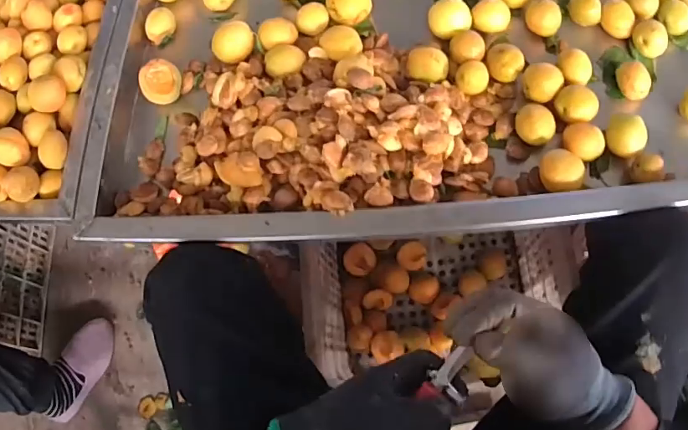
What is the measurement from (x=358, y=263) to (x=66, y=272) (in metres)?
0.606

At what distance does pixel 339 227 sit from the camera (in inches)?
19.46

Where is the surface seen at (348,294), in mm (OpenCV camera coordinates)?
(7, 137, 884)

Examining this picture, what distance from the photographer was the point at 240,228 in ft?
1.646

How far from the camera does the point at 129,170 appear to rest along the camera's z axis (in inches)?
23.14

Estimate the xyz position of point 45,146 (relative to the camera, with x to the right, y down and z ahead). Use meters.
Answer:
(-0.359, -0.069, 0.540)

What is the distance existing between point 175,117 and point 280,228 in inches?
8.70

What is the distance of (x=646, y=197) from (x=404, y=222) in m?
0.252

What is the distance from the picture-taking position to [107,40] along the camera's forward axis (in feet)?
1.953

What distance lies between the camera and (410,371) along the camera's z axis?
1.178ft

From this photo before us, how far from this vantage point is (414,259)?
2.927ft

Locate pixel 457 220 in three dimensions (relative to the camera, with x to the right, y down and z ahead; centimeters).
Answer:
(10.8, 0.6, 48.8)

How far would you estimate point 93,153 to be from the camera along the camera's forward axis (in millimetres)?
546

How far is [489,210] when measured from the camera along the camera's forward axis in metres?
0.483

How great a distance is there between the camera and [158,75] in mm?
567

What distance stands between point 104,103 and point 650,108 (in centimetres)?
67.0
